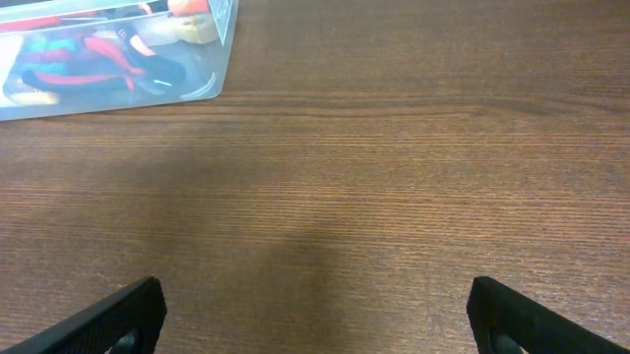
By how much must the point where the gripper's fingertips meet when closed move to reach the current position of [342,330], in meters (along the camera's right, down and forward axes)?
(0.016, 0.048, 0.075)

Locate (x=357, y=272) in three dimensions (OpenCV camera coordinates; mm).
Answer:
(26, 56, 185)

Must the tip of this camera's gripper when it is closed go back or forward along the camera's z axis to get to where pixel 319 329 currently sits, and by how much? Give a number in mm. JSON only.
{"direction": "forward", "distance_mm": 77}

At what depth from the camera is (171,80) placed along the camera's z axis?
25.2cm

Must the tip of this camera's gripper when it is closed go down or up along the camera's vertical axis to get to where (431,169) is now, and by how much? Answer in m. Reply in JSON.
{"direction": "up", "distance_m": 0.039}

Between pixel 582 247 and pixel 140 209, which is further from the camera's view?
pixel 140 209

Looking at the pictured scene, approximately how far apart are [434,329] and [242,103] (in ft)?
0.70

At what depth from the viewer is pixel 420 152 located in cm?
22.3

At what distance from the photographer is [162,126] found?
265 millimetres

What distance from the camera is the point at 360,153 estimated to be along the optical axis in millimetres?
228

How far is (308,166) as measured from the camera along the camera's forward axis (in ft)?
0.75

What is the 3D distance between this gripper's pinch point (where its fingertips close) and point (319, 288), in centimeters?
9.3

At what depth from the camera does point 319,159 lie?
0.23 meters

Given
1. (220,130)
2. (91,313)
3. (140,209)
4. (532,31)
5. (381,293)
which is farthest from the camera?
(532,31)

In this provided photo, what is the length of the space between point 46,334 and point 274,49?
28.3 centimetres

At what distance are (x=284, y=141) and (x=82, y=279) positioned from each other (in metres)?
0.16

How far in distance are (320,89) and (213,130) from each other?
0.307ft

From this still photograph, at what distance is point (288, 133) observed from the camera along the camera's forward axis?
0.25m

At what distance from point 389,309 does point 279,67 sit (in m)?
0.22

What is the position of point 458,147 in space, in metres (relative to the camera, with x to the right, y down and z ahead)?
(0.102, -0.019, 0.222)

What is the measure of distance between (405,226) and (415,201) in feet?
0.06

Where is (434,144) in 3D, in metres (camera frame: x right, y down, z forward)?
(0.087, -0.022, 0.225)

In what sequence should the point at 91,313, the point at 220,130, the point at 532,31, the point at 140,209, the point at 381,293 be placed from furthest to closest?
the point at 532,31 → the point at 220,130 → the point at 140,209 → the point at 381,293 → the point at 91,313

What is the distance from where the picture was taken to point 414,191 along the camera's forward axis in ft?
0.68

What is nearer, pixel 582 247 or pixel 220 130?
pixel 582 247

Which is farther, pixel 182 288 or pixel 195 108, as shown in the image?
pixel 195 108

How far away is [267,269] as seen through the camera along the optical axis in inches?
7.56
